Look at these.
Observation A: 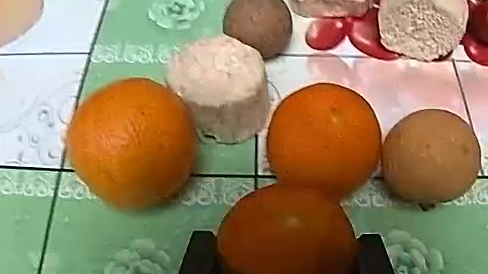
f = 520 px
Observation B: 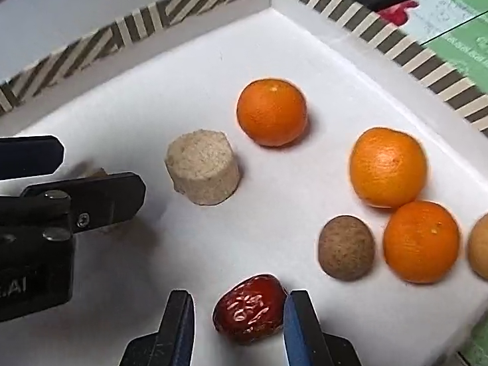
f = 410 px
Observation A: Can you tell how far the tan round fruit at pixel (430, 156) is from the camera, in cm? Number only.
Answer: 12.9
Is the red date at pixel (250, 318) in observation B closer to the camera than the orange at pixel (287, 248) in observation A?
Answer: No.
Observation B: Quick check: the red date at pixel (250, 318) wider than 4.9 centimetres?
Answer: No.
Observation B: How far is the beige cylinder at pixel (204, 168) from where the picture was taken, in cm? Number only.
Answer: 16.9
